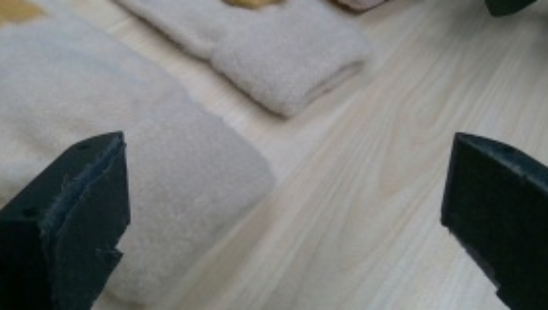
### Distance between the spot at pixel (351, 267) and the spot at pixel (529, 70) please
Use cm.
Estimated: 19.1 cm.

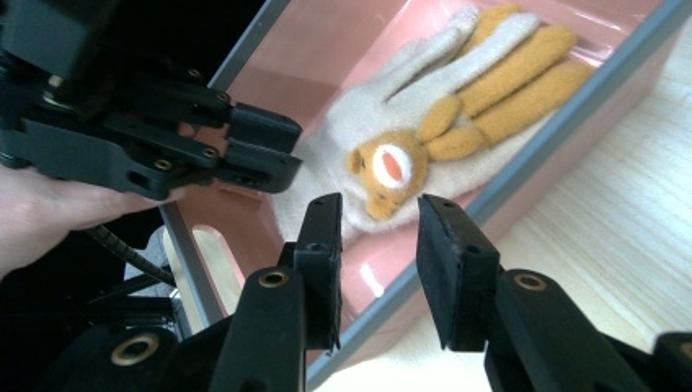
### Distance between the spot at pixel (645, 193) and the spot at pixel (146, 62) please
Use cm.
Estimated: 26.2 cm.

